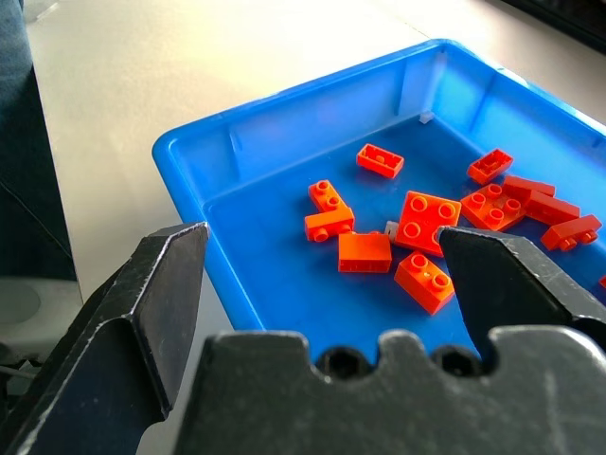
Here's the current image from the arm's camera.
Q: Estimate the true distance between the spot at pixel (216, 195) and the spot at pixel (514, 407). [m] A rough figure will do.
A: 0.23 m
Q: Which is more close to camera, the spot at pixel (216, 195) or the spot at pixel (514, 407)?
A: the spot at pixel (514, 407)
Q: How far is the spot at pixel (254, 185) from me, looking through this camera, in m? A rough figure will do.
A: 0.27 m
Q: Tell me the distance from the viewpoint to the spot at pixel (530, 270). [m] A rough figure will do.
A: 0.07 m
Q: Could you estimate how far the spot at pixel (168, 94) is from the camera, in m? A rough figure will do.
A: 0.35 m
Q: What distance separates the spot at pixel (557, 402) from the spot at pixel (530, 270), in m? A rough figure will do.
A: 0.03 m
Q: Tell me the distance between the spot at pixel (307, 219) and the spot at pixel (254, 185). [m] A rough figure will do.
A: 0.06 m
